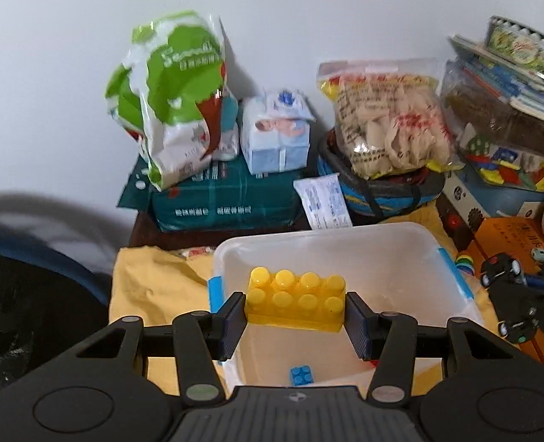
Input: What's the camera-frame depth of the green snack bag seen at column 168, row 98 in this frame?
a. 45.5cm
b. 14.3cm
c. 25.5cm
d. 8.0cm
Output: a.
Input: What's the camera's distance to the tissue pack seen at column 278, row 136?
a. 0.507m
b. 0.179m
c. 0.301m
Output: a.
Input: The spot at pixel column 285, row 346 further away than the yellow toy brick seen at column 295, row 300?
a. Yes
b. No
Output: a.
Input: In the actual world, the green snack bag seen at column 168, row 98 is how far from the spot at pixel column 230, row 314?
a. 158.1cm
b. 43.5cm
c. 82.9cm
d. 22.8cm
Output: b.
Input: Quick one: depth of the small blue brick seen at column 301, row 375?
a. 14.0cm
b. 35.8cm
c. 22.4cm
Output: b.
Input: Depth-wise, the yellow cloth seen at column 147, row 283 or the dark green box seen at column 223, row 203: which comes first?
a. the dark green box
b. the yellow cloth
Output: b.
